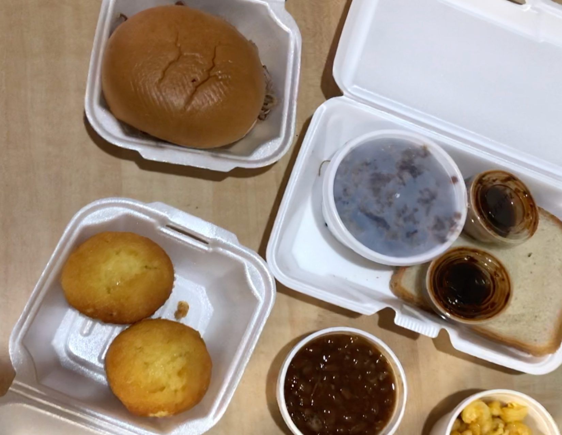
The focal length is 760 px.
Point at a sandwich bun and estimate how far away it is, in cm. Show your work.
Pixel: (184, 77)
Opposite edges: (106, 49), (261, 105)
Span in pixels = sqrt((261 - 106)^2 + (105 - 49)^2) = 165 px
Real span: about 10.7 cm
Depth = focal length * real span / span in pixels = 760 * 10.7 / 165 = 49.3 cm
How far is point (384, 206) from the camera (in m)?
0.545
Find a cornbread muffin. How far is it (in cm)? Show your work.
Pixel: (118, 278)
Opposite edges: (61, 280), (173, 274)
Span in pixels = sqrt((173 - 61)^2 + (280 - 274)^2) = 112 px
Real span: about 7.2 cm
Depth = focal length * real span / span in pixels = 760 * 7.2 / 112 = 48.9 cm
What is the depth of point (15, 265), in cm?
52.3
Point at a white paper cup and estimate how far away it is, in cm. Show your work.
Pixel: (348, 235)
Opposite edges: (322, 202), (466, 193)
Span in pixels = sqrt((466 - 322)^2 + (202 - 193)^2) = 144 px
Real span: about 10.2 cm
Depth = focal length * real span / span in pixels = 760 * 10.2 / 144 = 53.8 cm
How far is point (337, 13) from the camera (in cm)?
57.7
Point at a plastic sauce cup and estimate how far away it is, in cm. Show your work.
Pixel: (500, 208)
Opposite edges: (475, 175), (524, 241)
Span in pixels = sqrt((524 - 475)^2 + (241 - 175)^2) = 82 px
Real span: about 5.9 cm
Depth = focal length * real span / span in pixels = 760 * 5.9 / 82 = 54.7 cm
